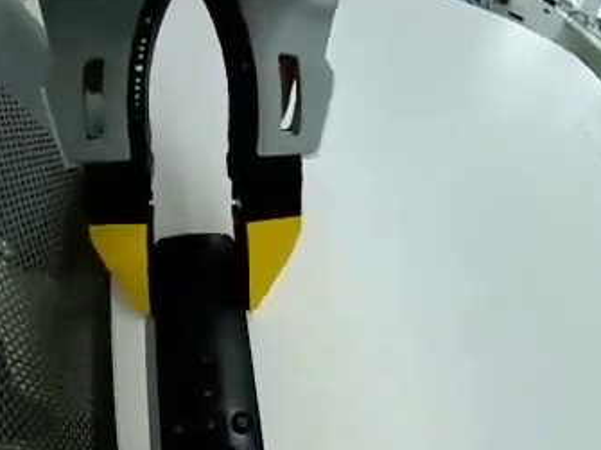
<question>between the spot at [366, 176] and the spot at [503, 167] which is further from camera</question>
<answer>The spot at [503, 167] is the more distant one.</answer>
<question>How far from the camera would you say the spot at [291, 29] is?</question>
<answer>Its depth is about 11.0 centimetres.</answer>
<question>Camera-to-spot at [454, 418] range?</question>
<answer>Approximately 15.8 centimetres.</answer>
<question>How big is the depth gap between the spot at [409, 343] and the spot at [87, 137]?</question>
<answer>7.1 centimetres farther.</answer>
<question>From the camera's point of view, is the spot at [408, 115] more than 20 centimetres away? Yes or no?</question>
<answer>Yes.</answer>
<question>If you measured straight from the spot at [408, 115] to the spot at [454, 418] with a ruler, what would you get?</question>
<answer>I'd say 23.3 centimetres.</answer>
